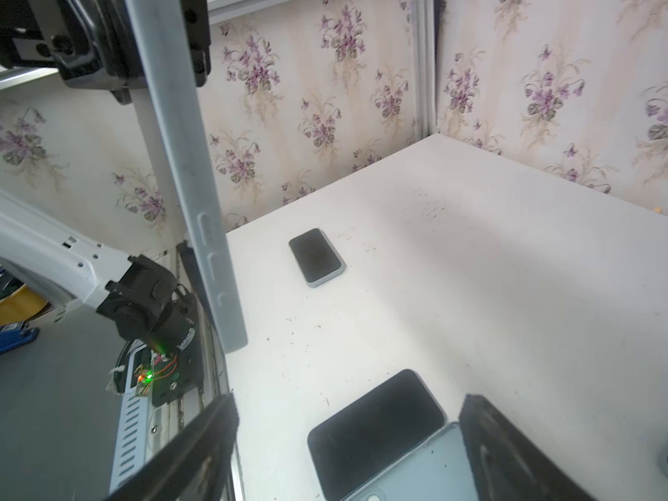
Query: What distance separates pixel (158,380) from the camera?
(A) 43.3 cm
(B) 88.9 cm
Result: (A) 43.3 cm
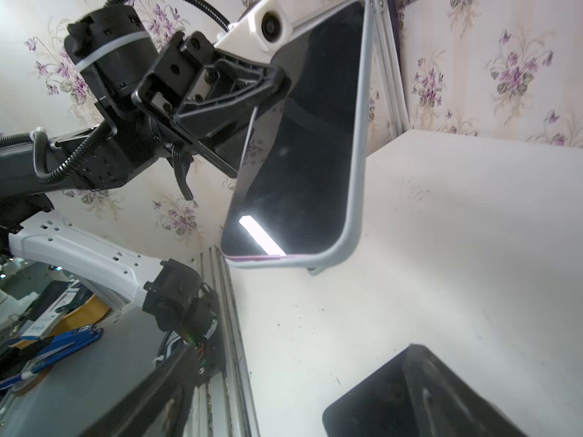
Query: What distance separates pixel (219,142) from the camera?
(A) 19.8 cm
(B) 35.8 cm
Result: (A) 19.8 cm
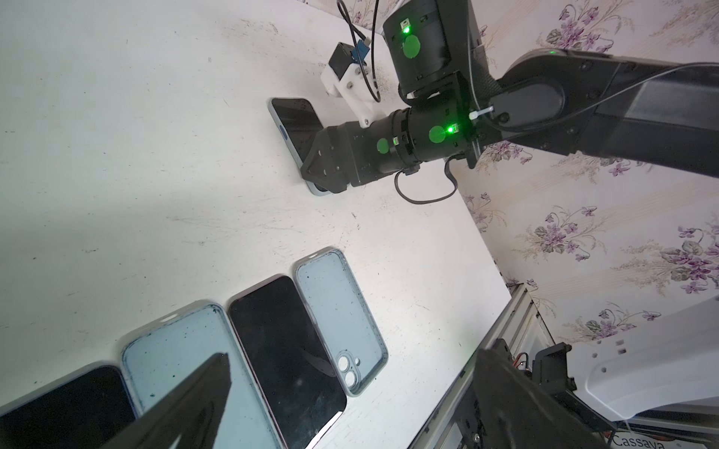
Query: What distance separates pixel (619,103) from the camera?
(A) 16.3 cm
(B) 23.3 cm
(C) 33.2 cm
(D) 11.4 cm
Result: (A) 16.3 cm
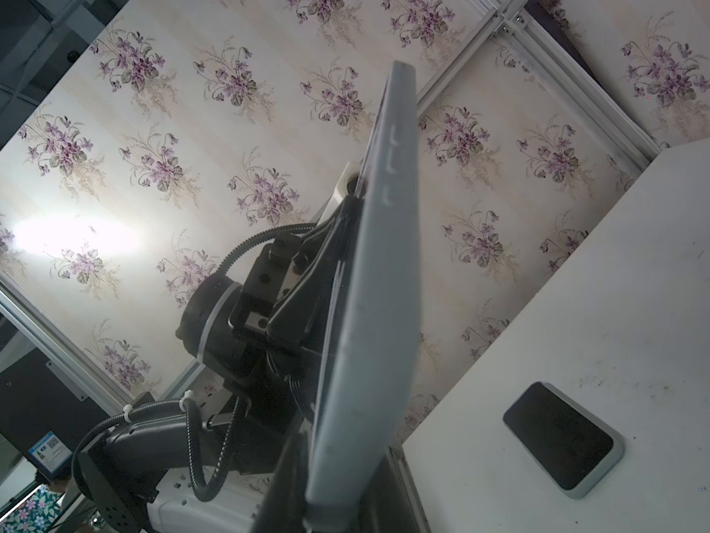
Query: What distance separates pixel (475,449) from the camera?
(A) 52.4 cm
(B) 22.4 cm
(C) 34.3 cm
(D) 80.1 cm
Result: (A) 52.4 cm
